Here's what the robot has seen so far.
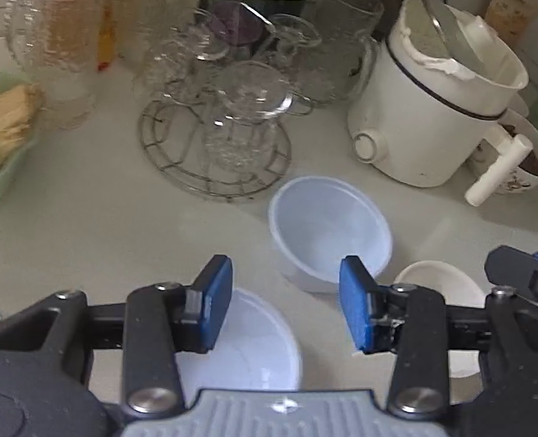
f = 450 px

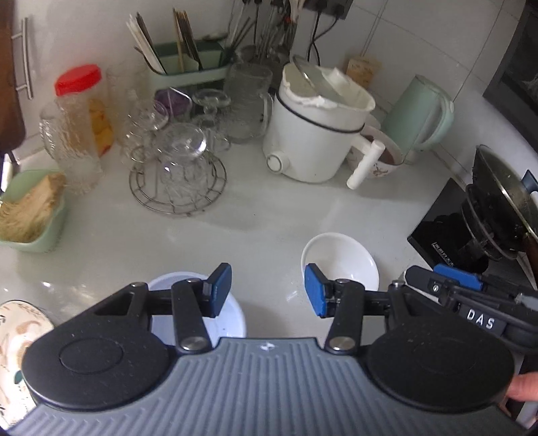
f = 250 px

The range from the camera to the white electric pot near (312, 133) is 38 cm.
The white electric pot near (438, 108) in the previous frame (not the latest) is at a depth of 43 cm.
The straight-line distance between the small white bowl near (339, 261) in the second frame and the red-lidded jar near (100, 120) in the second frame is 47 cm.
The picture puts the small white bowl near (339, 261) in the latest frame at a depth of 37 cm.
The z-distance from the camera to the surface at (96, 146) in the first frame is 43 cm.
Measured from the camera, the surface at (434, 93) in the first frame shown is 43 cm away.
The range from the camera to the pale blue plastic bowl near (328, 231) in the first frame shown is 45 cm.
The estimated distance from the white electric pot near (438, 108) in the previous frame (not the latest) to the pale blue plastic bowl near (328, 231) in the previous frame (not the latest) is 17 cm.
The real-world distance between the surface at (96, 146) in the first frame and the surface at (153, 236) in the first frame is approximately 12 cm.
